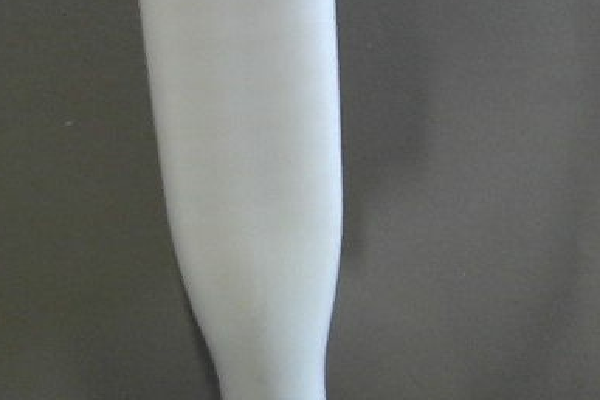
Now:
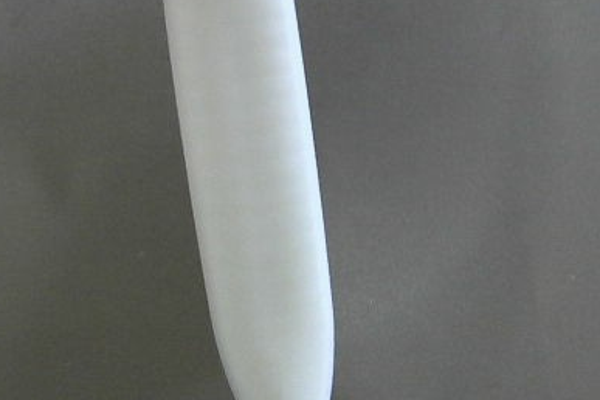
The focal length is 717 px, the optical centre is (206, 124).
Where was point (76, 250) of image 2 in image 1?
out of view
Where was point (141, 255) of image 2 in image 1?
[70, 125]
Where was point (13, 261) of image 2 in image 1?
out of view
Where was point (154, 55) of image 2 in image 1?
out of view
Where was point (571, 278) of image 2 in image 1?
out of view
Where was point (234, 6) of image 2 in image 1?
out of view
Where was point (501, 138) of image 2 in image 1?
out of view
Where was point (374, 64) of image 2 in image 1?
out of view
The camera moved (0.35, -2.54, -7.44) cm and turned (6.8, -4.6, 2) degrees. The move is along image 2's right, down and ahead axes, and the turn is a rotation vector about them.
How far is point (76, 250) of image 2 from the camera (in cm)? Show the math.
In image 1: out of view, so can't triangulate
Estimated depth ≈ 28.2 cm
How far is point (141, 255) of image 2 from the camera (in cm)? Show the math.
In image 1: (70, 125)
Lens distortion: small
With the camera's turn undone = (70, 125) rotated by (-6.8, 4.6, -2) degrees = (130, 214)
Disparity in y = 214 − 255 = -41 px
Pixels from centre = 214 − 124 = 90 px
Depth = (focal length × move down − pixels from centre × move ahead) / disparity = (717 × (-2.54) − 90 × (-7.44)) / (-41) = (-1821.18 − (-669.6)) / (-41) = -1151.58 / (-41) = 28.1 cm
